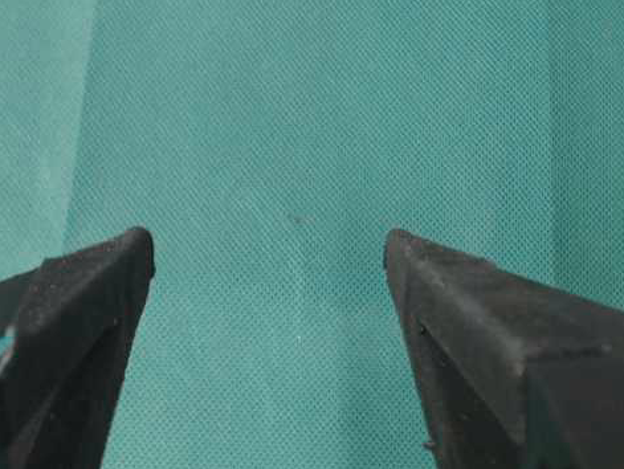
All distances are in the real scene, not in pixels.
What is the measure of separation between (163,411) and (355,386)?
2.07 inches

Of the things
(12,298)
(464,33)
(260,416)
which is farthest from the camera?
(464,33)

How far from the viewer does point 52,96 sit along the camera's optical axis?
24.4cm

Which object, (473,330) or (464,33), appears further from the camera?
(464,33)

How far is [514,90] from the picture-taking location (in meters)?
0.259

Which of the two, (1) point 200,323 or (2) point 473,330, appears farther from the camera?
(1) point 200,323

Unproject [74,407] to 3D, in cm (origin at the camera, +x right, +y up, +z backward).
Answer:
(-3.4, -2.5, -12.4)

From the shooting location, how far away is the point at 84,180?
9.49 inches

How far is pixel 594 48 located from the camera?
264 millimetres

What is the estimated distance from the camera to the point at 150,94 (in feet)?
0.812

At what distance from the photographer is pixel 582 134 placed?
0.848 feet

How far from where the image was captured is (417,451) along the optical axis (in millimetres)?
237

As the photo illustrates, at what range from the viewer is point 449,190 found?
0.252 metres

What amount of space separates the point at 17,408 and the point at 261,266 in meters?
0.152

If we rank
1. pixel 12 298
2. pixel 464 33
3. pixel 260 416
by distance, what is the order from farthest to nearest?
pixel 464 33
pixel 260 416
pixel 12 298

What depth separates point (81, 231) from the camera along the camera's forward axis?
0.238 meters

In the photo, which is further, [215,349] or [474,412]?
[215,349]

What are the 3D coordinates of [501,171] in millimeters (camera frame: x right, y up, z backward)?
(56, 18, -254)

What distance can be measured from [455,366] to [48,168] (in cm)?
15.2

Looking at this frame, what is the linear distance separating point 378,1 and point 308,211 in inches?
2.70

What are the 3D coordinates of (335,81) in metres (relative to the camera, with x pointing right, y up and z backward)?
(0.007, 0.045, -0.254)

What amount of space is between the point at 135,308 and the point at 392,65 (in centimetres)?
13.9

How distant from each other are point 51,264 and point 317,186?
13.1 cm
